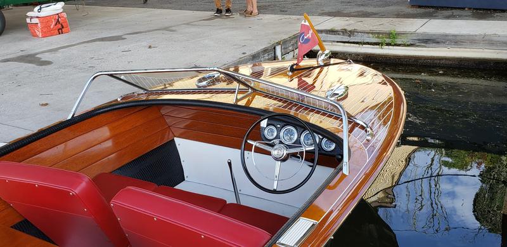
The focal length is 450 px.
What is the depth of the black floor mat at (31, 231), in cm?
234.8
